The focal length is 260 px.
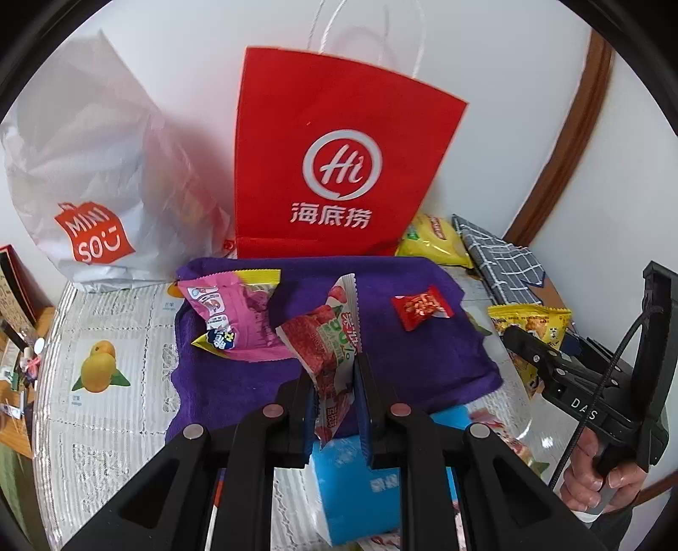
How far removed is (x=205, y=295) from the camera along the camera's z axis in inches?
8.36

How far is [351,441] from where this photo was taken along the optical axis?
0.17m

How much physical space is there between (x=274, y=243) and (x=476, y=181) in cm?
42.8

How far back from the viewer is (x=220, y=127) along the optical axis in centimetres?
27.1

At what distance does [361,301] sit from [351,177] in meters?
0.16

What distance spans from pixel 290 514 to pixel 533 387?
0.761 feet

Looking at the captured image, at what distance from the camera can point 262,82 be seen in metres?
0.16

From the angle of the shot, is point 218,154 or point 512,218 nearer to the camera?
point 218,154

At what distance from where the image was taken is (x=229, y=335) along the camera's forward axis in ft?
0.72

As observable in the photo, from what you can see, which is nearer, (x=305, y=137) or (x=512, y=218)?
(x=305, y=137)

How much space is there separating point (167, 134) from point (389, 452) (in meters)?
0.31

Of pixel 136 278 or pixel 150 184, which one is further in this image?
pixel 136 278

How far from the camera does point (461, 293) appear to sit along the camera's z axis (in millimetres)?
374

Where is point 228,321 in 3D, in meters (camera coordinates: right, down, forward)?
(-0.091, 0.023, 0.211)

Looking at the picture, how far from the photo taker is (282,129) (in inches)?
8.13

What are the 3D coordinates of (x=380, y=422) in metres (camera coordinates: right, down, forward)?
(0.014, 0.038, 0.071)

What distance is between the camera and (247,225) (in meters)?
0.29

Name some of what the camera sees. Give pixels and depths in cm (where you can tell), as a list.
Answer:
- pink packet (237,318): 21.3 cm
- purple towel (423,352): 30.6 cm
- strawberry snack packet (323,339)
- red paper bag (331,148): 23.4 cm
- small red candy (421,307): 32.5 cm
- desk (106,331)
